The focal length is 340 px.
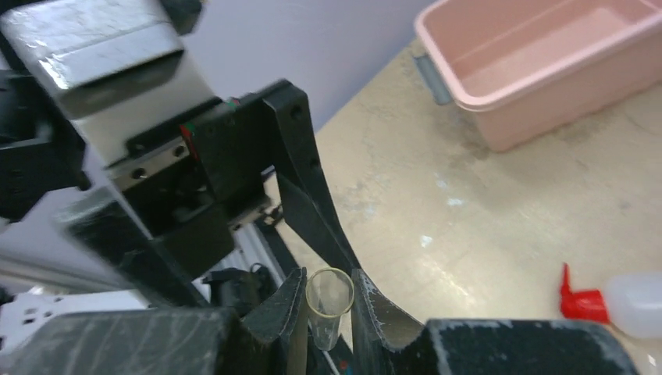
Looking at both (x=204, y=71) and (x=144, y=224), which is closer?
(x=144, y=224)

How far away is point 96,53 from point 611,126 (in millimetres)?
542

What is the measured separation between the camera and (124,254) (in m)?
0.136

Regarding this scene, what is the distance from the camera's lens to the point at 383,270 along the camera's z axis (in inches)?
19.54

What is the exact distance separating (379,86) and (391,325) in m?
0.647

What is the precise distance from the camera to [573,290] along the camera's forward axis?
375 millimetres

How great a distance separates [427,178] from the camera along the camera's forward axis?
0.529 metres

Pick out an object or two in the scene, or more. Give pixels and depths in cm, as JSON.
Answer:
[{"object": "pink bin", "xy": [562, 102], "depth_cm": 40.7}]

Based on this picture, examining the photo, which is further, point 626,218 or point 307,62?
point 307,62

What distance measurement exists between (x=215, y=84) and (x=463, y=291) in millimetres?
495

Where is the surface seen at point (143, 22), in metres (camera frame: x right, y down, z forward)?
(-0.061, -0.054, 0.106)

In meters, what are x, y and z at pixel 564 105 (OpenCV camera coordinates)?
(0.281, -0.106, 0.413)

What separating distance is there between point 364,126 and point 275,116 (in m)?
0.496

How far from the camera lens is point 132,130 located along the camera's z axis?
5.44 inches

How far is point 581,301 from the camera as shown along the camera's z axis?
333 millimetres

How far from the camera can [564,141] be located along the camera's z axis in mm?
453

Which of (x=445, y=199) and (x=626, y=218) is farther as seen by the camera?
(x=445, y=199)

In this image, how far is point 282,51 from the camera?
59.1 centimetres
